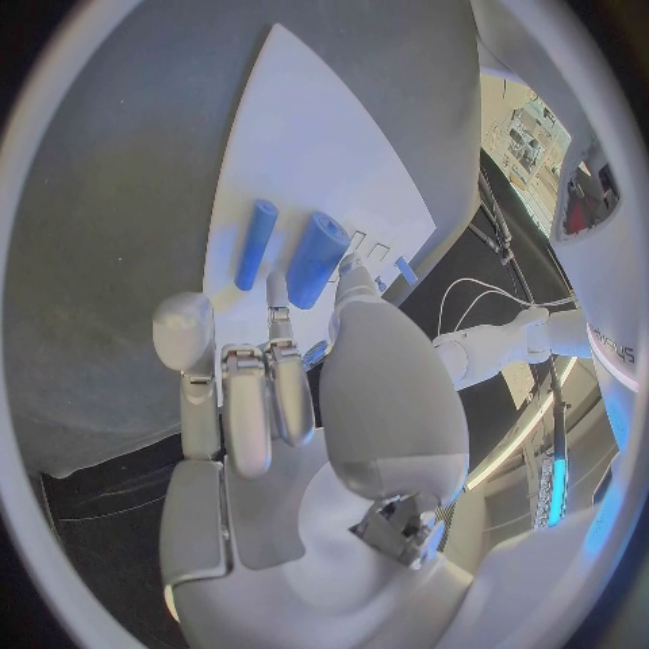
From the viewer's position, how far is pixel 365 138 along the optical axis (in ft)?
0.316

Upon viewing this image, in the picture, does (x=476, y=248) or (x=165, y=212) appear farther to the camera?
(x=476, y=248)

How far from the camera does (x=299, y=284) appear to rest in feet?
0.464

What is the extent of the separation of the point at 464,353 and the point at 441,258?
0.464 m

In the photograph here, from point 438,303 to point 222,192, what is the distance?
82.6 cm

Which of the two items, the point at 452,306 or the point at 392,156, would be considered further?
the point at 452,306

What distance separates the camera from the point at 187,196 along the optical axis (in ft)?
0.227

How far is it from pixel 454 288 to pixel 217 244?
2.716 feet

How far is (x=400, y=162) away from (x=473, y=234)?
2.332 feet

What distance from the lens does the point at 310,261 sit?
0.127 meters

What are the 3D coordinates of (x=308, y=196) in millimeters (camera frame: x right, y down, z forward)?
(-6, -68, 110)

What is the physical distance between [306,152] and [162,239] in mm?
89

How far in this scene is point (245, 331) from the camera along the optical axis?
0.174m

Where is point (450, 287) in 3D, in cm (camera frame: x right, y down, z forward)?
(56.9, -12.4, 65.2)

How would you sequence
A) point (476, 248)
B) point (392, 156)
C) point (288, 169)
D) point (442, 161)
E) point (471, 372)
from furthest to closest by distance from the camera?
point (476, 248) → point (471, 372) → point (442, 161) → point (392, 156) → point (288, 169)

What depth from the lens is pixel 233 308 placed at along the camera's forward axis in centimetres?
14.3

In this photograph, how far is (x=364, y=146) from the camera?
10.1 centimetres

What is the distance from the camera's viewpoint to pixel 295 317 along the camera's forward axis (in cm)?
21.5

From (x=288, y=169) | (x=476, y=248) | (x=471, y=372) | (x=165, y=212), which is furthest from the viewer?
(x=476, y=248)

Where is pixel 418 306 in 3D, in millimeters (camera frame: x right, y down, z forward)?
(445, -61, 734)

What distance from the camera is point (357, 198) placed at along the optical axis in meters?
0.136

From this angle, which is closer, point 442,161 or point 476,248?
point 442,161
